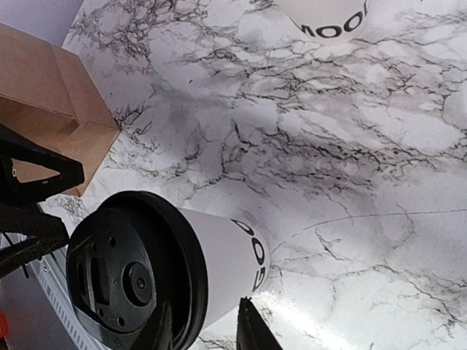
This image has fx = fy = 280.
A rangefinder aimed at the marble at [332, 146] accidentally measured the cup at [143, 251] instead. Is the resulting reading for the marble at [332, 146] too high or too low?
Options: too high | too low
too low
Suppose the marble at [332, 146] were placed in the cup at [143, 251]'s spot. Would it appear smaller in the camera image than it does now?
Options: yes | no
no
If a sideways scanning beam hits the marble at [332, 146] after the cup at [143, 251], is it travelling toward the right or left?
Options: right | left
right
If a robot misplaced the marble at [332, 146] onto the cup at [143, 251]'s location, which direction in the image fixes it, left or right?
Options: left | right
right
